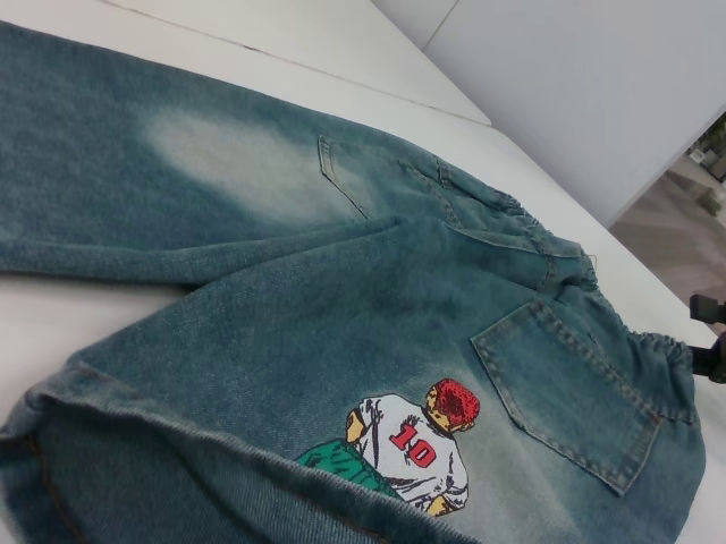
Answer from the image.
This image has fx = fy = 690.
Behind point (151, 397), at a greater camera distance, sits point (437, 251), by 0.160 meters.
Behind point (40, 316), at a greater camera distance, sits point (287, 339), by 0.062 meters.
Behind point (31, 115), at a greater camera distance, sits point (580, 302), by 0.224 meters.
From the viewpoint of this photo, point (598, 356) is 0.486 meters away.
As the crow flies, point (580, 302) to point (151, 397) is 0.397 meters.
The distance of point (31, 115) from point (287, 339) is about 0.157 meters.
